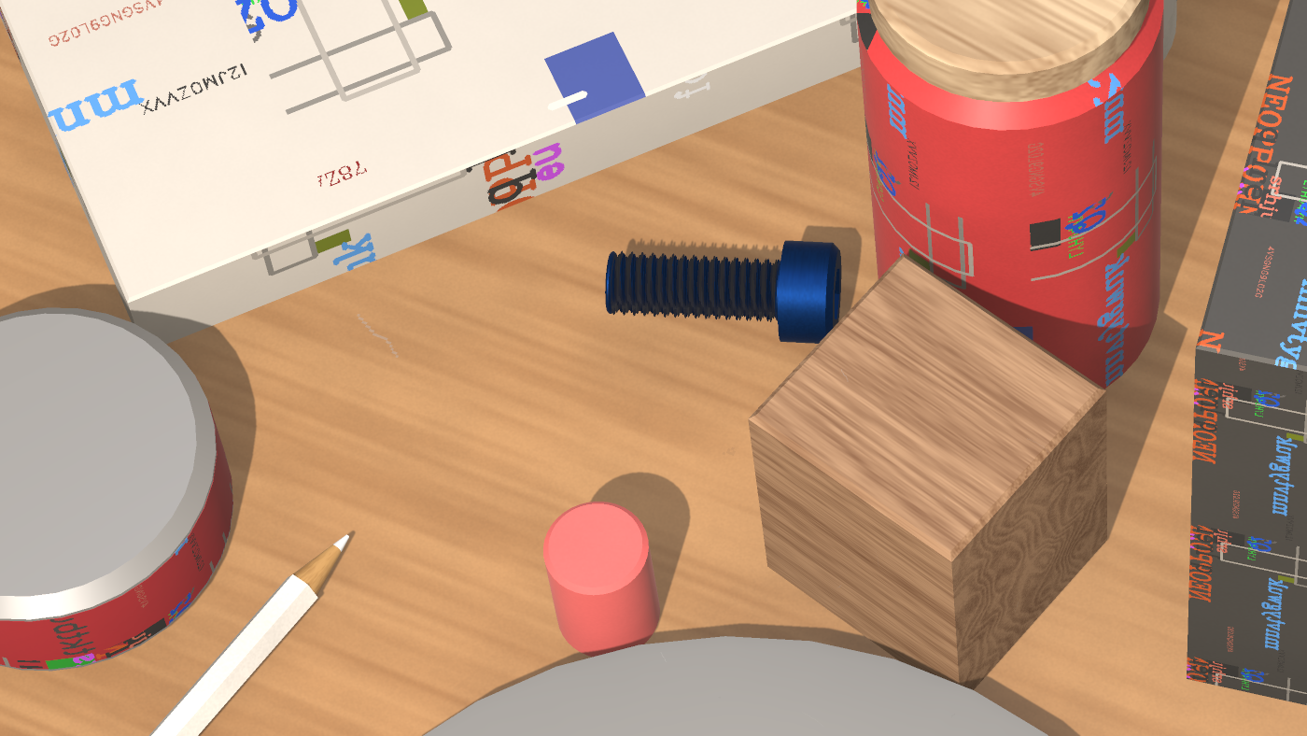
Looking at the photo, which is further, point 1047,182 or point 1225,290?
point 1047,182

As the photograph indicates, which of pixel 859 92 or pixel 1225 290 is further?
pixel 859 92

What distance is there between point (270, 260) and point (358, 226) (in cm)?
2.3

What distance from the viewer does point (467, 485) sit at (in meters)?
1.197

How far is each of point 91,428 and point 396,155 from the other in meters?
0.106

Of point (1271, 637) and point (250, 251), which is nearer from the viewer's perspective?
point (1271, 637)

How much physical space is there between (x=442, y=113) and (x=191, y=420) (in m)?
0.107

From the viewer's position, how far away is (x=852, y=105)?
1243 mm

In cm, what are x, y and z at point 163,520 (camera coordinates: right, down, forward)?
(-11.5, 3.6, 115.9)

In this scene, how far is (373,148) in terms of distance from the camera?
1.217 m

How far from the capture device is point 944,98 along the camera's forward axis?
108.0cm

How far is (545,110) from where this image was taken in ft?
3.999

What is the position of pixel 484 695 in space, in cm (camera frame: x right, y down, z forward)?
(-4.0, 7.8, 116.8)

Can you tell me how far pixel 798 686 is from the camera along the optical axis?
3.767 feet

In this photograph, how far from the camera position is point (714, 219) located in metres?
1.230

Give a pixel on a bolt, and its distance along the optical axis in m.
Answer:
(735, 288), 1.199 m

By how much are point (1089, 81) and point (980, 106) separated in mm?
24

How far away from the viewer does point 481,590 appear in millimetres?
1182
